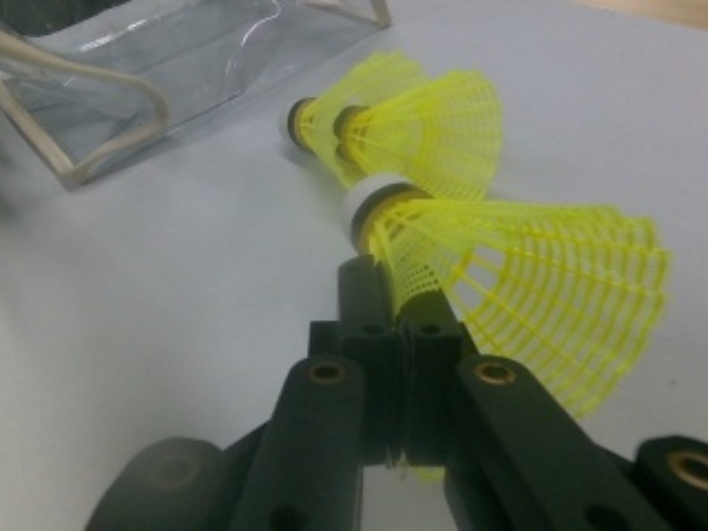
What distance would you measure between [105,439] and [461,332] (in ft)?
0.474

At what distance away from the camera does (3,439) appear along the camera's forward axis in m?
0.171

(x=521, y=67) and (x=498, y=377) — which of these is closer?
(x=498, y=377)

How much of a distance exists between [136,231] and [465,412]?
213 millimetres

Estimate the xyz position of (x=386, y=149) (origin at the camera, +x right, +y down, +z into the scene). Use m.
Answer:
(0.014, -0.050, 0.208)

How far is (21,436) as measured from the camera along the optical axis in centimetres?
17.0

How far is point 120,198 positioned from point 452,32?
0.242 metres

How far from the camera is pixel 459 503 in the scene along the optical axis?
0.070 meters

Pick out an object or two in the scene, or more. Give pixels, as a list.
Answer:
- clear plastic bag (147, 65)

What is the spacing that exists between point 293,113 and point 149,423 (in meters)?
0.158

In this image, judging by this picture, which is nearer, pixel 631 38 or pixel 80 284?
pixel 80 284

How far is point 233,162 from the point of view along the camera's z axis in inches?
10.43

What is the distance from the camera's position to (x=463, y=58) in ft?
1.009

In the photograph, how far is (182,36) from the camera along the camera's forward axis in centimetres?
39.2

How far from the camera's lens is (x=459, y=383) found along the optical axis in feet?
0.232

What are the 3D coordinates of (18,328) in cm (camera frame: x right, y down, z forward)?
(-14.7, 2.8, 20.5)

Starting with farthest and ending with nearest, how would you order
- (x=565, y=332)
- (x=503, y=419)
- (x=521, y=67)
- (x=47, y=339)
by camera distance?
(x=521, y=67), (x=47, y=339), (x=565, y=332), (x=503, y=419)

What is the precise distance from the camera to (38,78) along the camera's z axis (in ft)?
1.198
